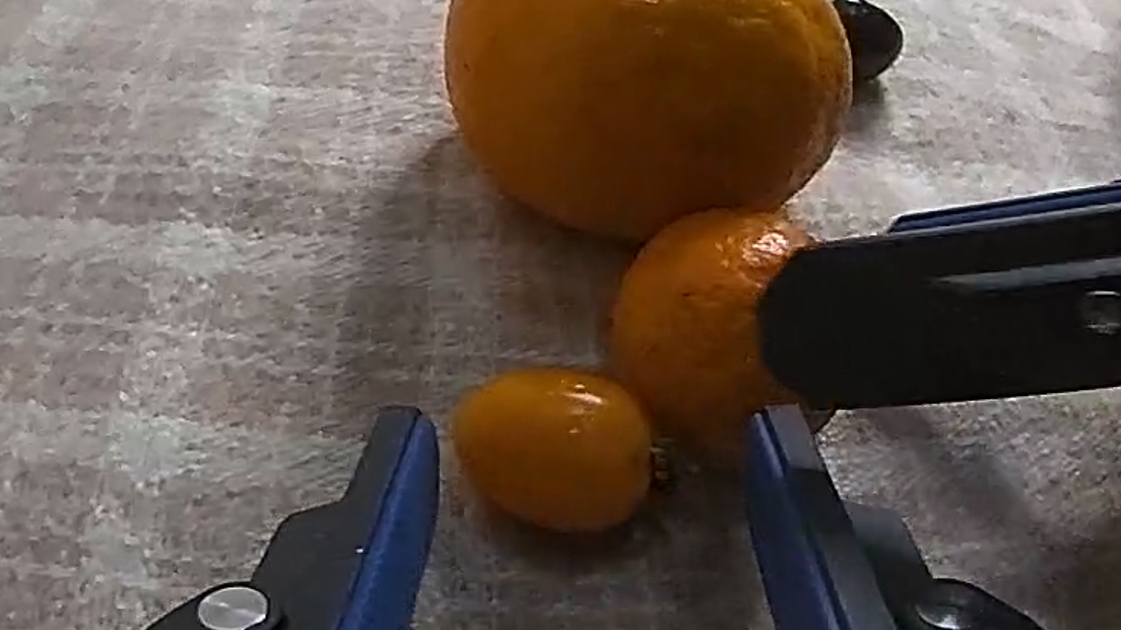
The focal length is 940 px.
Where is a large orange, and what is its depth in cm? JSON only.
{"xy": [648, 63], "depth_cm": 13.6}
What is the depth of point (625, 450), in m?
0.121
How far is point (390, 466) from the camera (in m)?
0.101
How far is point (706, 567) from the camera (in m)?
0.129
